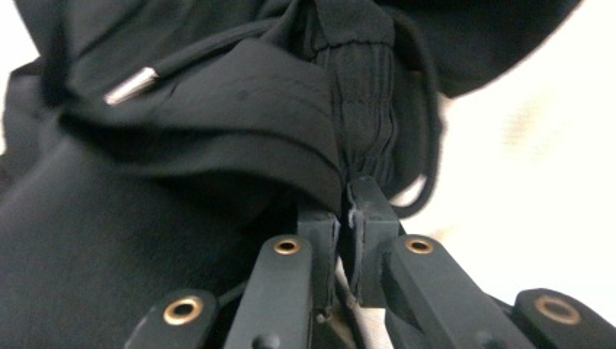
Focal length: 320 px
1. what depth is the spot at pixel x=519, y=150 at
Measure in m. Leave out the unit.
0.147
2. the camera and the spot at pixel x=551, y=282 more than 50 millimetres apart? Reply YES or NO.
YES
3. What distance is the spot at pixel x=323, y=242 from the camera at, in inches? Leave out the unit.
3.3
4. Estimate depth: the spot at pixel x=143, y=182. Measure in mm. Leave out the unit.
87
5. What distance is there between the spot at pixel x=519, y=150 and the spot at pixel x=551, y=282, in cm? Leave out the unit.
6.3
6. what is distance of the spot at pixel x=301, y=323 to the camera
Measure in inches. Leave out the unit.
2.0
